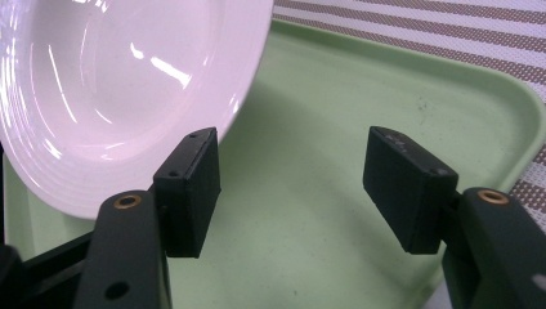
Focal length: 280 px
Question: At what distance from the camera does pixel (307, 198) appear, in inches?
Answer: 5.7 inches

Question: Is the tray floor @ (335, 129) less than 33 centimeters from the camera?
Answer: Yes

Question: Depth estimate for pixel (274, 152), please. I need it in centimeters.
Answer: 17.0 centimeters

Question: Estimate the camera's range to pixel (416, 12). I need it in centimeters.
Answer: 20.4 centimeters

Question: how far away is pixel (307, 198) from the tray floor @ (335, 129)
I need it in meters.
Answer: 0.047 meters

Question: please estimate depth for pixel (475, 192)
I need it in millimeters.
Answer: 71 millimeters

